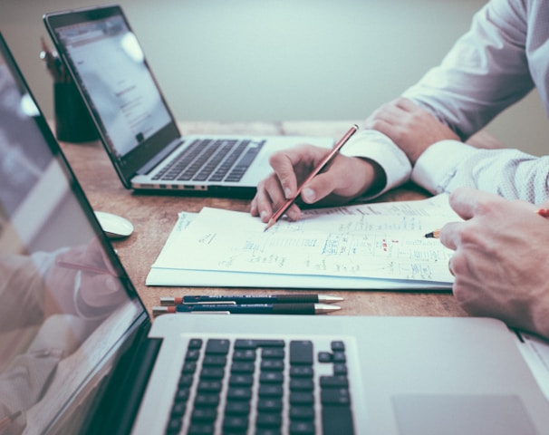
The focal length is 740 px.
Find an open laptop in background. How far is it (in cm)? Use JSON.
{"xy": [149, 114], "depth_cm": 92.6}
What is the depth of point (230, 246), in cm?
67.4
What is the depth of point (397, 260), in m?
0.649
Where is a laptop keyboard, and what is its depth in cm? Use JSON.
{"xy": [211, 160], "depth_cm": 88.0}
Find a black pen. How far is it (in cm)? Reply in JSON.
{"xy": [250, 307], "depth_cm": 58.9}
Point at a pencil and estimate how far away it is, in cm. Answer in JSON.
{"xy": [312, 176], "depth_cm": 73.3}
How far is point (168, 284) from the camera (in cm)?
63.5
